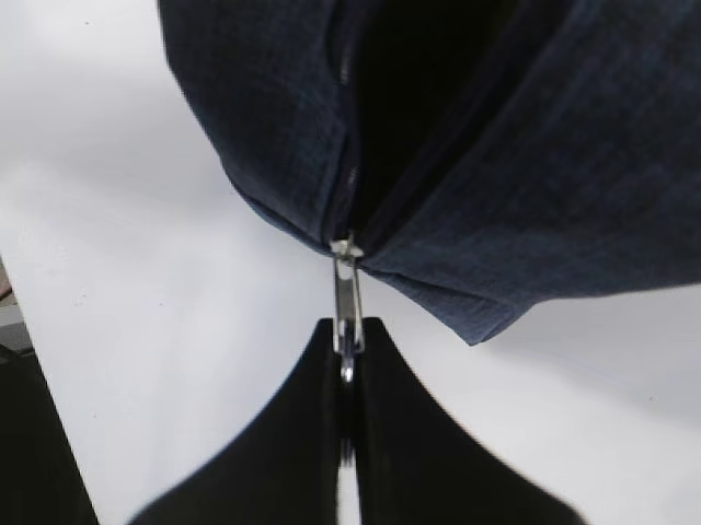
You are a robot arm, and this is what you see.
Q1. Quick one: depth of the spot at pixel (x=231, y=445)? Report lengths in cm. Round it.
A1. Somewhere near 7 centimeters.

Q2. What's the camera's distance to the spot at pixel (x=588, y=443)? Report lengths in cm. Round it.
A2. Depth: 23 centimeters.

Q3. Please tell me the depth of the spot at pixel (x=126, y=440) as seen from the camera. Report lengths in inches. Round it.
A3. Looks like 10 inches.

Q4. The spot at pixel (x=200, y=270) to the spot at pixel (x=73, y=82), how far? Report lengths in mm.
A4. About 124 millimeters apart.

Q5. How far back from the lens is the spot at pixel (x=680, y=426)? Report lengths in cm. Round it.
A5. 23 centimeters or so.

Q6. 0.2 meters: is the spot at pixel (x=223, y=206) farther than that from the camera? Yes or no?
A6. Yes.

